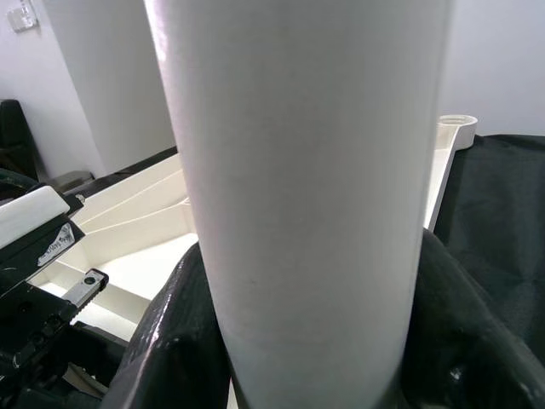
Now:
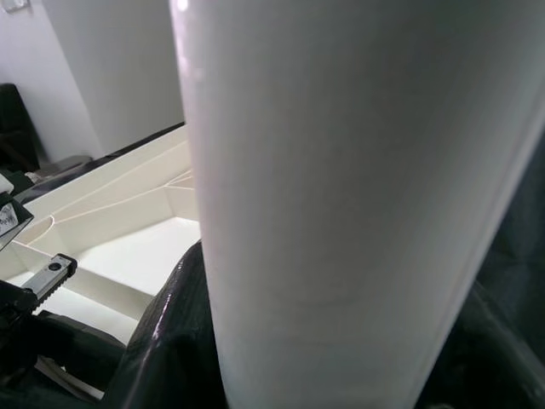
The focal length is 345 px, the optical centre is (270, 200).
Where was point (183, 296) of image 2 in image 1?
on the gripper
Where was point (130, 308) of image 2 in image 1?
hidden
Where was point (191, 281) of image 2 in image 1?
on the gripper
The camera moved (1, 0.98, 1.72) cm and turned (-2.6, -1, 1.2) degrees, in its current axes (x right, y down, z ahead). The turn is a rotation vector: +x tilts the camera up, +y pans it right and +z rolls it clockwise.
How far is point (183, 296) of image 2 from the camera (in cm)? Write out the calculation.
Match in image 1: it moves with the camera, so can't triangulate
Estimated depth ≈ 6.3 cm
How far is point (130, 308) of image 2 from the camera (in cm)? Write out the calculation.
Match in image 1: hidden, so can't triangulate
Estimated depth ≈ 22.5 cm
